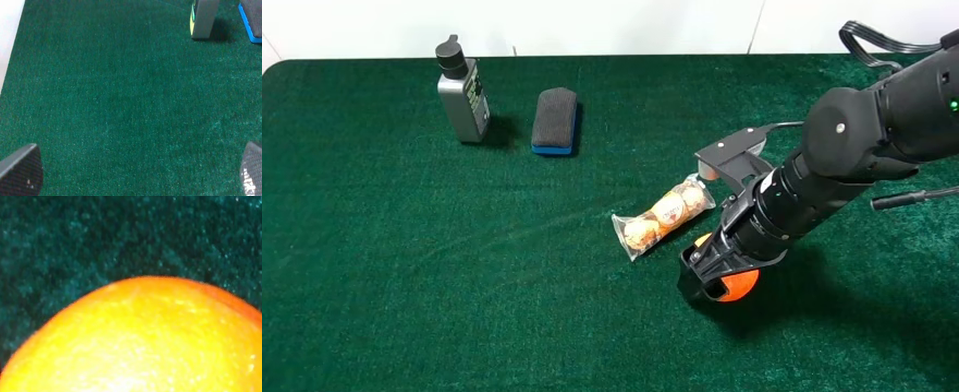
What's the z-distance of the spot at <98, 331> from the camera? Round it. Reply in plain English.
It's 3 inches away.
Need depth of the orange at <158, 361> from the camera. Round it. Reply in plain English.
Depth: 3 inches.
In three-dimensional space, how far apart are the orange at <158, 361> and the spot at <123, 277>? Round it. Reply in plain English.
I get 2 inches.
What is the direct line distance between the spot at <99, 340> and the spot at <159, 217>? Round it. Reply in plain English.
Around 2 inches, point to point.
